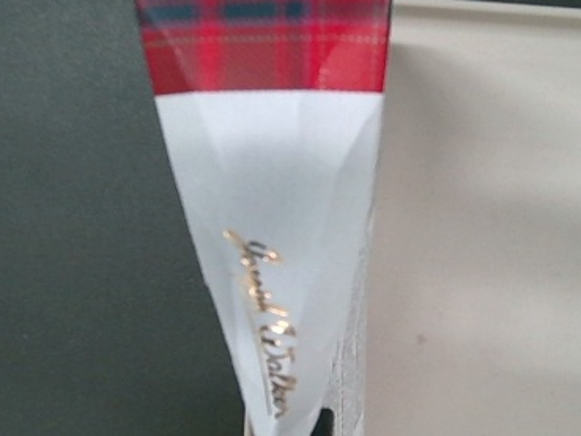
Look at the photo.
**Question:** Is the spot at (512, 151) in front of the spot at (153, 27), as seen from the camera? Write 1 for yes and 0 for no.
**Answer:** 0

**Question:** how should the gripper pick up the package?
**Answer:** Grip it lightly across its two long sides so the packaging doesn't get crushed.

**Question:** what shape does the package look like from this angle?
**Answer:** long wedge, narrowing toward the bottom

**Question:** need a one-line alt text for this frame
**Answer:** A white package with a red tartan end and gold signature-style writing, lying between a dark surface and a beige one.

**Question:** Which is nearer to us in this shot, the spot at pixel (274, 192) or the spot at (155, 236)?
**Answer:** the spot at pixel (274, 192)

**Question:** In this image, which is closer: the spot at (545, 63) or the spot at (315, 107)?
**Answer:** the spot at (315, 107)

